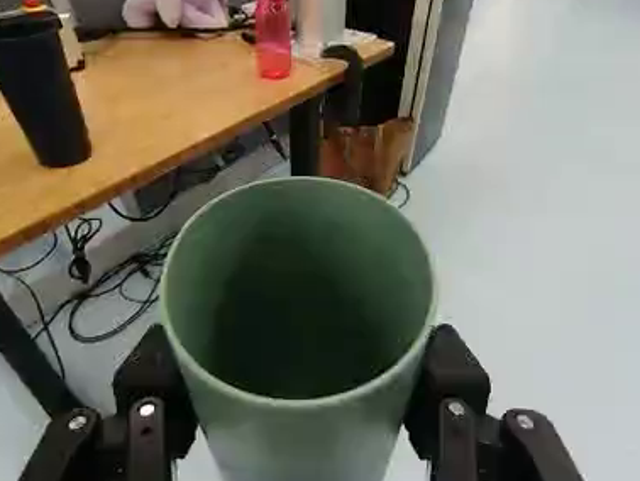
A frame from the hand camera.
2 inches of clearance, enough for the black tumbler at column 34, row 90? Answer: No.
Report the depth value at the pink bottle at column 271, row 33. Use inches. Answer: 29.5
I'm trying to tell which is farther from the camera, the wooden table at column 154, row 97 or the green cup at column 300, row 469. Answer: wooden table
